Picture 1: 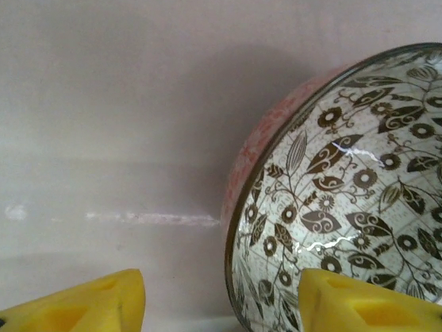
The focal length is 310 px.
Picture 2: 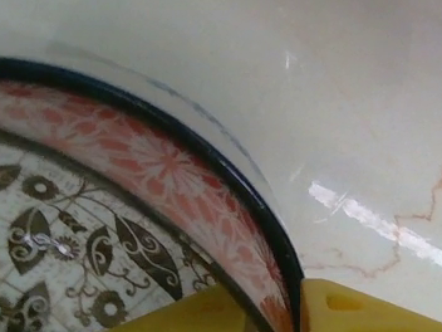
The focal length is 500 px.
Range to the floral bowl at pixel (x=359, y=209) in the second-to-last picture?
About 156 mm
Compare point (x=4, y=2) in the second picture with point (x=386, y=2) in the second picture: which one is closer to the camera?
Point (x=386, y=2) in the second picture
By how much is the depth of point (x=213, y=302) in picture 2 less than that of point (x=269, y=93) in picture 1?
51 mm
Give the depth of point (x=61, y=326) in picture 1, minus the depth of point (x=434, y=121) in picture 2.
-61 mm
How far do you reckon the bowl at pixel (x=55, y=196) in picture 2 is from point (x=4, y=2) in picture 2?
About 56 mm
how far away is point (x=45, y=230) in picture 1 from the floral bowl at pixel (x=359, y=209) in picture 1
About 143 mm
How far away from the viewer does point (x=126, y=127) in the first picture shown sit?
About 119 mm
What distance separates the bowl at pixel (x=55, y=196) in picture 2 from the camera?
About 142 mm
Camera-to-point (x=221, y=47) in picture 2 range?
About 135 mm
